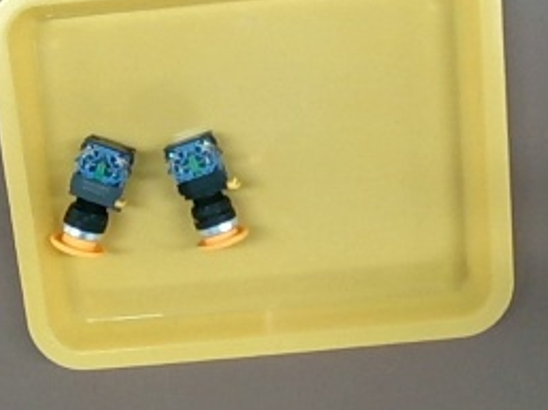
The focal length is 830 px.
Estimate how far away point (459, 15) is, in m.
0.54
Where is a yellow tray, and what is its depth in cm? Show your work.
Pixel: (343, 75)
Edges: (6, 182), (505, 134)
Size in the image = √((505 − 6)² + (182 − 134)²) = 501 px
True size ≈ 33.4 cm
Distance = focal length × true size / size in the image = 830 × 33.4 / 501 = 55.3 cm
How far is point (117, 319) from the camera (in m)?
0.59
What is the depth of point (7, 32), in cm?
53.4
